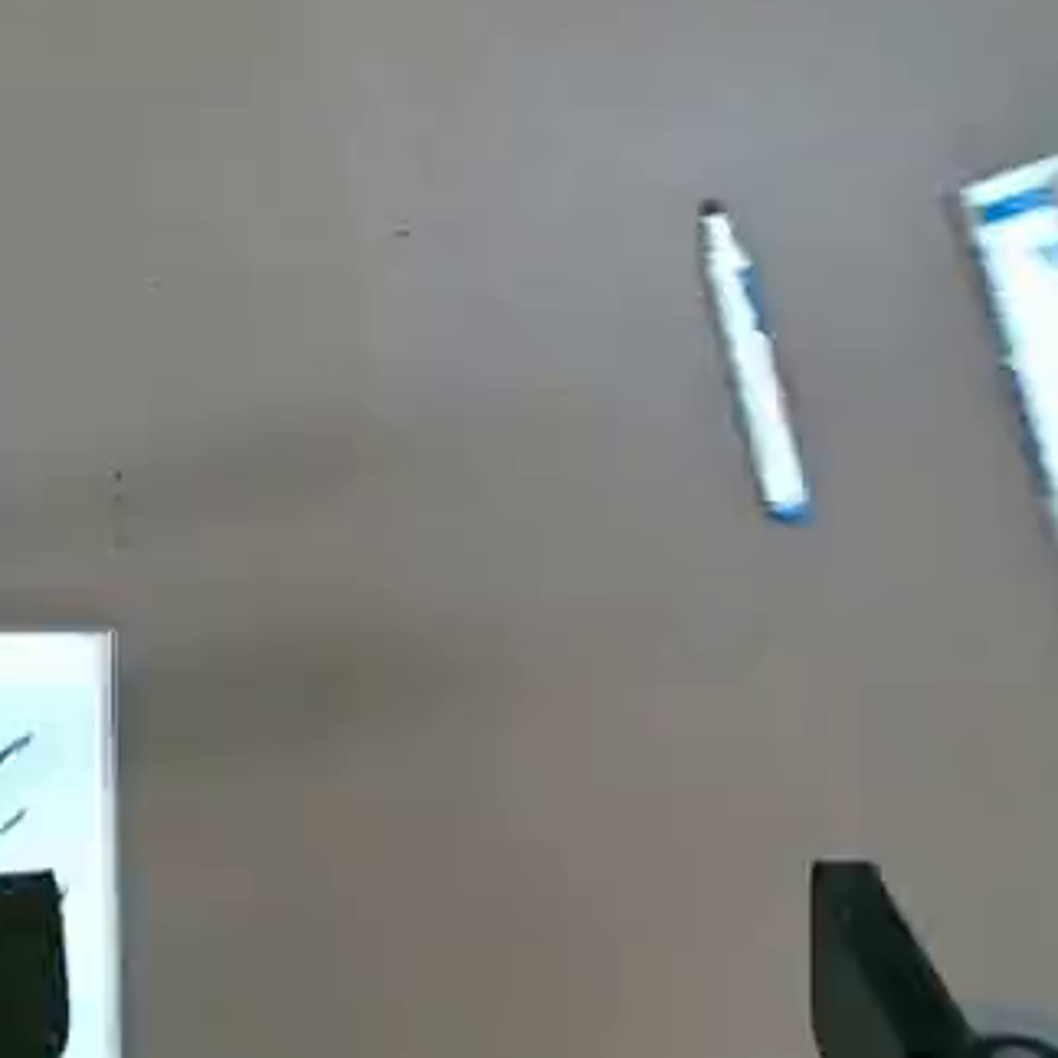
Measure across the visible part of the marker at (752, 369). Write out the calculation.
True span ≈ 13.7 cm
Endpoints: (713, 202), (789, 521)
Span in pixels = √((789 - 713)² + (521 - 202)²) = 328 px
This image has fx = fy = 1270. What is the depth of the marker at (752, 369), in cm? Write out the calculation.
Depth = focal length × true span / span in pixels = 1270 × 13.7 / 328 = 53.0 cm
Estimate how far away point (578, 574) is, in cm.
53.9
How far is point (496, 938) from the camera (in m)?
0.554
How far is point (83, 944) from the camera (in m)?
0.547
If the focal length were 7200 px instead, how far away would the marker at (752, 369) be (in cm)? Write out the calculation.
Depth = focal length × true span / span in pixels = 7200 × 13.7 / 328 = 300.7 cm
